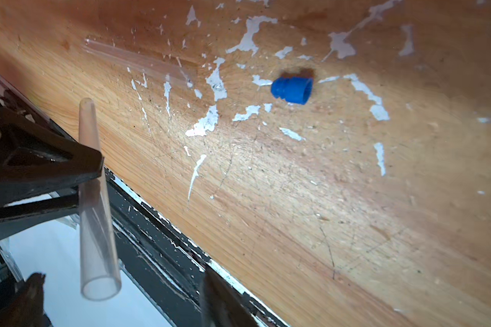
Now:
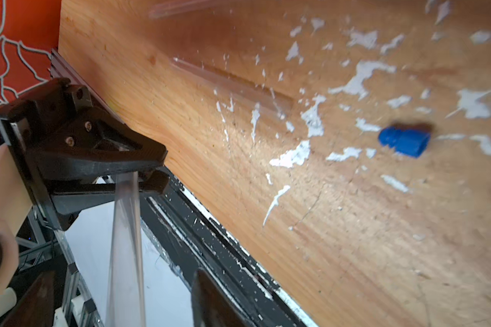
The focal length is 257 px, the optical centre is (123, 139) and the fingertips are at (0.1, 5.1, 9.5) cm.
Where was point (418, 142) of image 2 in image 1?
[302, 88]
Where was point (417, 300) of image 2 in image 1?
[321, 243]
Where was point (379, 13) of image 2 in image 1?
out of view
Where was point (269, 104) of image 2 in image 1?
[177, 73]
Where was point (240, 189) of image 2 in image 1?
[164, 167]
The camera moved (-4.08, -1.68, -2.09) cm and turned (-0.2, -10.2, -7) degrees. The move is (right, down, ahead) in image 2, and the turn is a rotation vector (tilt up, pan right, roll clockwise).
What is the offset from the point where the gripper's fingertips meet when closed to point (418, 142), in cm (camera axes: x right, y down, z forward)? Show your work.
In image 1: (302, 88)
Lens distortion: small, but non-square pixels can throw off triangulation
Estimated depth ~ 15.9 cm
Right of the camera = (x - centre x) * depth / focal length = (418 - 123) * 15.9 / 257 = 18.3 cm
Down from the camera = (y - centre y) * depth / focal length = (142 - 139) * 15.9 / 257 = 0.2 cm
Offset = (right, down, depth) - fingertips = (18.3, 0.2, 15.9) - (0.1, 5.1, 9.5) = (18.2, -4.9, 6.4) cm
Would closing now pinch that exact spot? no
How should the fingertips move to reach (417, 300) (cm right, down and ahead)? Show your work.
In image 1: (321, 243)
Lens distortion: small
Corrected for the turn = (321, 243) rotated by (0.2, 10.2, 7) degrees = (388, 290)
Shift in x = 388 - 417 = -29 px
Pixels from centre = 388 - 123 = 265 px
Depth = (focal length * move right - pixels from centre * move ahead) / shift = (257 * (-4.08) - 265 * (-2.09)) / (-29) = (-1048.56 - (-553.85)) / (-29) = -494.71 / (-29) = 17.1 cm
Right of the camera ~ 19.6 cm
Down from the camera ~ 10.0 cm
Offset = (right, down, depth) - fingertips = (19.6, 10.0, 17.1) - (0.1, 5.1, 9.5) = (19.5, 4.9, 7.6) cm
Would closing now pinch that exact spot? no
